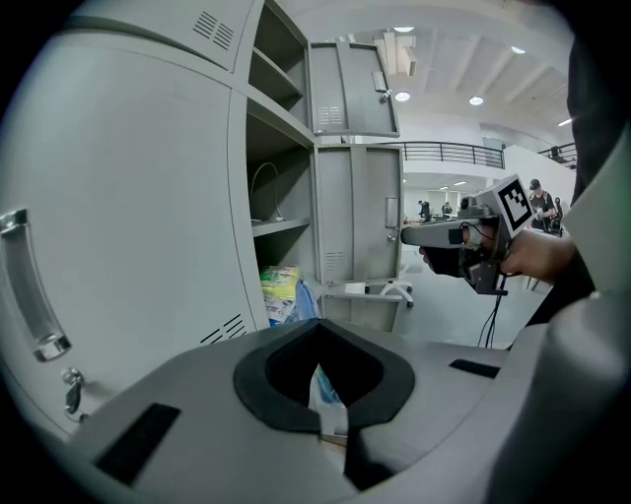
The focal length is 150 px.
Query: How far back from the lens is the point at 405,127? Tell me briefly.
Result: Relative to the camera, the point at 405,127 sits at a depth of 448.2 centimetres.
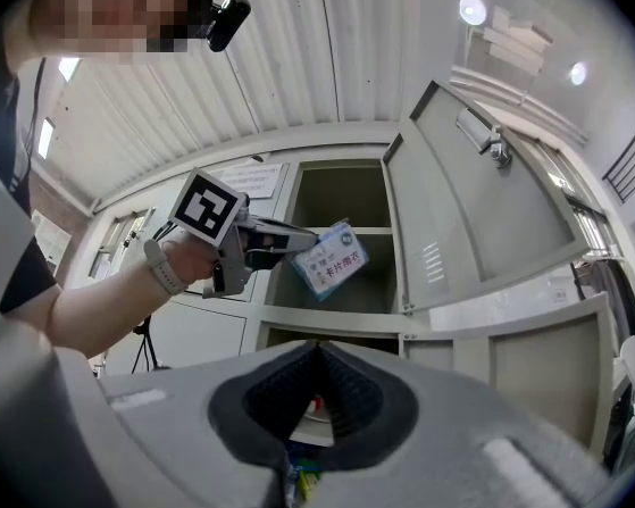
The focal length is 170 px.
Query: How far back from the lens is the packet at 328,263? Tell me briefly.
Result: Relative to the camera, the packet at 328,263 sits at a depth of 27.2 centimetres.
